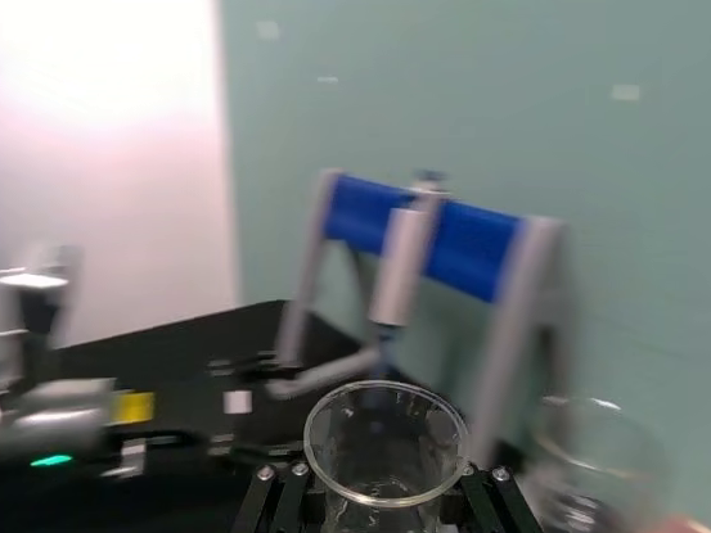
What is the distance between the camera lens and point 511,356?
366 mm

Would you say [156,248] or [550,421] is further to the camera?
[156,248]

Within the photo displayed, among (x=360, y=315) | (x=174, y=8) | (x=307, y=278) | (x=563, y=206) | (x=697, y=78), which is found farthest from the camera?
(x=174, y=8)

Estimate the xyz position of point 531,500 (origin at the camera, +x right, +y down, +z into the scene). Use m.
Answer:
(0.138, 0.183, 0.392)

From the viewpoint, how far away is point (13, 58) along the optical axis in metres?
0.824

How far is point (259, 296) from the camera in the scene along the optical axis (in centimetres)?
106.1

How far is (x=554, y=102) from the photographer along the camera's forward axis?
0.429 metres

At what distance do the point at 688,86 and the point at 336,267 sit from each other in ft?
1.717

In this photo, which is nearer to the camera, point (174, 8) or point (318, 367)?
point (318, 367)

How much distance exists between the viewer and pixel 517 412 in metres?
0.528

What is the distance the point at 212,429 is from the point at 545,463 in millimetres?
247

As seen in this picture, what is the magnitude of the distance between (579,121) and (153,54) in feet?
2.656

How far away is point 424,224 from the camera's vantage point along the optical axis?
1.389 ft

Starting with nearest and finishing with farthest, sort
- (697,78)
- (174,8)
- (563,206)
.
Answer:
(697,78)
(563,206)
(174,8)

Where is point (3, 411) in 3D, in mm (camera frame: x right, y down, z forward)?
(-236, 97, 334)

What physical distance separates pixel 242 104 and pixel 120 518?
736 millimetres

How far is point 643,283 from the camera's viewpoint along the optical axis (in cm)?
39.4

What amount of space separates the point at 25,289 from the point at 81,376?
46.4cm

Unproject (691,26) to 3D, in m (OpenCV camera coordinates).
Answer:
(0.224, -0.161, 0.337)

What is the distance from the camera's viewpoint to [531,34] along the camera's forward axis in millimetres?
434

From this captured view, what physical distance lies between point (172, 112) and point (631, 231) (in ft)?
2.834

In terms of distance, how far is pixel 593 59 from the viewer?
1.296ft

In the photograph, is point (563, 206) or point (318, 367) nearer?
point (563, 206)
